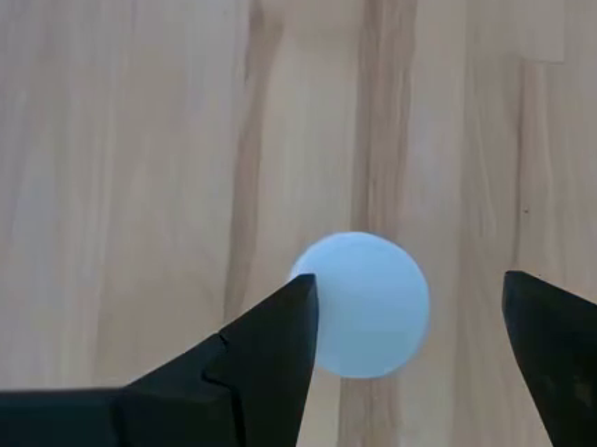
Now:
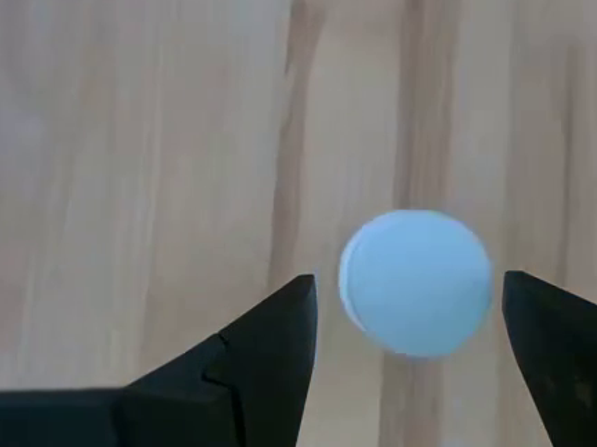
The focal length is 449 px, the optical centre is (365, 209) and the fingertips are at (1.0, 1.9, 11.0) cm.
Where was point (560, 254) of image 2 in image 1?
[512, 259]
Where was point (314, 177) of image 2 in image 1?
[272, 186]
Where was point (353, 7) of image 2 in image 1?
[312, 17]
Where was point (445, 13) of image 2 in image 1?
[403, 24]
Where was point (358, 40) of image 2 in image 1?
[317, 50]
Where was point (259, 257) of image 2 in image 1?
[215, 269]
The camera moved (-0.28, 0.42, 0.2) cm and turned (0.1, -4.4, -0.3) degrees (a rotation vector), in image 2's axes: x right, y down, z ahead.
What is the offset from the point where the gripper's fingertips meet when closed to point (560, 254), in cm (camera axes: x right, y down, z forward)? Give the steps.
Match in image 1: (512, 259)
Lens distortion: small
Corrected for the turn = (512, 259) rotated by (-0.1, 4.4, 0.3) degrees = (551, 262)
Shift in x = 551 - 560 = -9 px, too small to triangulate
Estimated depth ~ 18.4 cm
Right of the camera = (x - centre x) * depth / focal length = (560 - 365) * 18.4 / 449 = 8.0 cm
Down from the camera = (y - centre y) * depth / focal length = (254 - 209) * 18.4 / 449 = 1.8 cm
From the fingertips = (right, down, depth) - fingertips = (8.0, 1.8, 18.4) - (1.0, 1.9, 11.0) = (7.0, -0.1, 7.4) cm
Is that point where the fingertips would close? no
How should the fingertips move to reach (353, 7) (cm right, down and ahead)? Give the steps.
Match in image 1: (312, 17)
Lens distortion: small
Corrected for the turn = (312, 17) rotated by (-0.1, 4.4, 0.3) degrees = (348, 19)
Shift in y = 19 - 7 = 12 px
Pixels from centre = 19 - 209 = -190 px
Depth = (focal length * move down - pixels from centre * move ahead) / shift = (449 * 0.42 - (-190) * 0.2) / 12 = (188.58 - (-38)) / 12 = 226.58 / 12 = 18.9 cm
Right of the camera = (x - centre x) * depth / focal length = (353 - 365) * 18.9 / 449 = -0.5 cm
Down from the camera = (y - centre y) * depth / focal length = (7 - 209) * 18.9 / 449 = -8.5 cm
From the fingertips = (right, down, depth) - fingertips = (-0.5, -8.5, 18.9) - (1.0, 1.9, 11.0) = (-1.5, -10.4, 7.9) cm
Is that point where the fingertips would close? no
